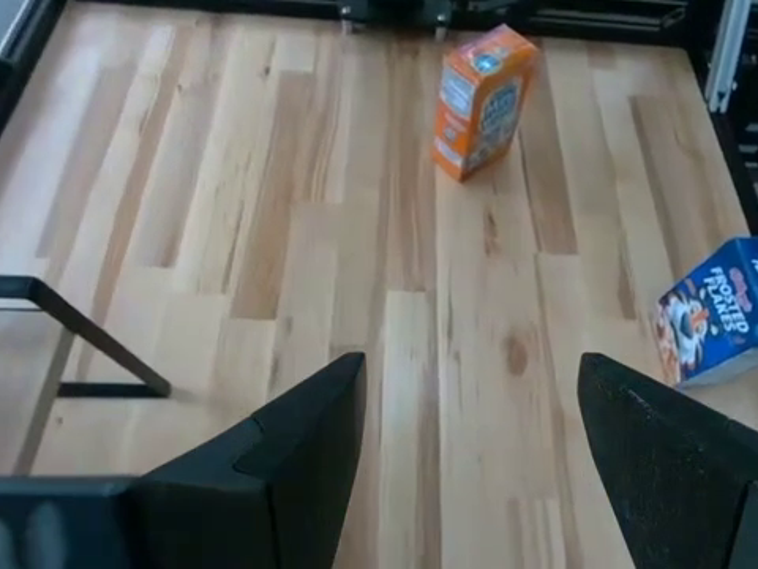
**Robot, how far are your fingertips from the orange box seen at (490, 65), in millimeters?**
Distance from the claw tips to the orange box seen at (490, 65) is estimated at 354 mm.

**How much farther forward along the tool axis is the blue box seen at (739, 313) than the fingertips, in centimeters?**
In the pointing direction, the distance still to close between the jaws and the blue box seen at (739, 313) is 22.3 cm.

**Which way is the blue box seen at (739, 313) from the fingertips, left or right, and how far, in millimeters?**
To be in line with the blue box seen at (739, 313), the fingertips should slide 197 mm right.

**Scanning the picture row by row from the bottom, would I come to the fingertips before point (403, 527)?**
No.

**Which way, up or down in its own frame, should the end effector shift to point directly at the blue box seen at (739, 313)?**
For pointing at the blue box seen at (739, 313), the required vertical shift in the tool frame is down.

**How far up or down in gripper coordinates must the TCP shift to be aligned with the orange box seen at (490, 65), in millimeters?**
The gripper's vertical error to the orange box seen at (490, 65), expressed in its own frame, is 83 mm up.

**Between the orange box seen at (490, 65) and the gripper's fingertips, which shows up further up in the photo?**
The orange box seen at (490, 65) is further up in the photo.

